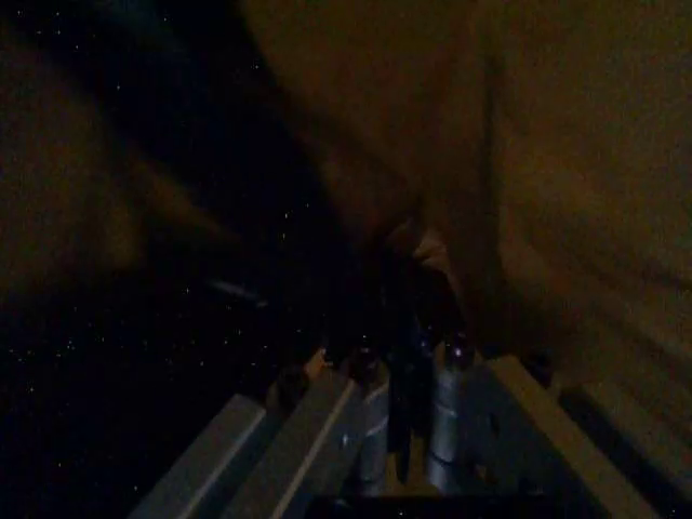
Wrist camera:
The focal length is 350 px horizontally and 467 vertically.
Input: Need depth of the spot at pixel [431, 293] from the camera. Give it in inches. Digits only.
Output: 4.5
